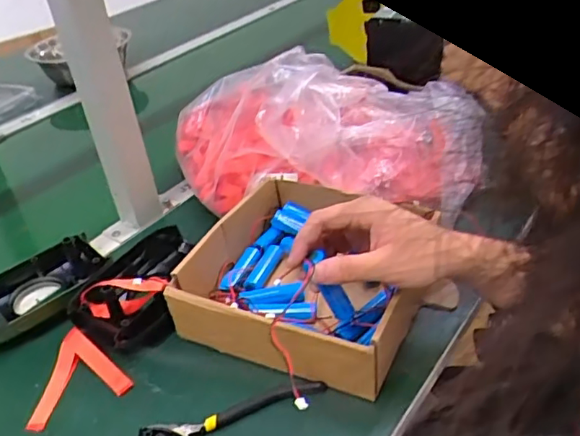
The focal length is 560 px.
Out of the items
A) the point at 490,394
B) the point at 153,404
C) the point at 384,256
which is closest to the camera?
the point at 384,256

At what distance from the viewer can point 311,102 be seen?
0.612 meters

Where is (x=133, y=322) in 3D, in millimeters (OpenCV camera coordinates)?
(-147, 98, 525)

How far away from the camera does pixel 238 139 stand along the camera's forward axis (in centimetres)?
69.8

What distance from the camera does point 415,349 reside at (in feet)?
1.676

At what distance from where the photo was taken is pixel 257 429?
0.467 m

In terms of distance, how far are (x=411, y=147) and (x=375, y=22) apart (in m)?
0.283

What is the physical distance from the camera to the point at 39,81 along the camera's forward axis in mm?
1111

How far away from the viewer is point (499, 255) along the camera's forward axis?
477 mm

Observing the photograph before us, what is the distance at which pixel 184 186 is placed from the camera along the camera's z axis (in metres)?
0.763

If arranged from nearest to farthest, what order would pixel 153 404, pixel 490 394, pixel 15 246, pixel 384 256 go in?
pixel 384 256, pixel 153 404, pixel 490 394, pixel 15 246

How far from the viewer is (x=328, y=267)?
437mm

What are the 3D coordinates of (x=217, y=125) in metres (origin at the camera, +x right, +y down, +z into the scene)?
(-0.094, -0.121, 0.730)

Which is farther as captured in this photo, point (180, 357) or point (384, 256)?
point (180, 357)

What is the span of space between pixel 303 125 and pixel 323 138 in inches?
1.36

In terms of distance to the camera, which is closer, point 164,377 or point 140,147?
point 164,377

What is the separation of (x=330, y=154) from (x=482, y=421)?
35.1 cm

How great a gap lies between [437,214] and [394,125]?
6.08 inches

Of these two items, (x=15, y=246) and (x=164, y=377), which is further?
(x=15, y=246)

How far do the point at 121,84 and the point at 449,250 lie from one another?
39.5 centimetres

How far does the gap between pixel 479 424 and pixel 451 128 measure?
341 mm

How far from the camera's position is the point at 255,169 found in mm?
667

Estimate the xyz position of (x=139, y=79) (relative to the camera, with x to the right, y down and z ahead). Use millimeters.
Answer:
(-316, -291, 1179)
